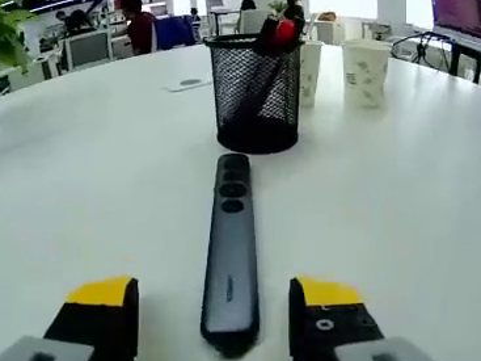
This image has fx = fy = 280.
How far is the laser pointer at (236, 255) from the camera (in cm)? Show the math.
Physical size: about 2.5 cm
Opposite edges: (207, 255), (256, 255)
Size in pixels = 256 - 207 = 49 px
Distance from the camera = focal length * physical size / size in pixels = 280 * 2.5 / 49 = 14.3 cm
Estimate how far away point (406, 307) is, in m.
0.098
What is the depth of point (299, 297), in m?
0.089
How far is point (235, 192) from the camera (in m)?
0.179
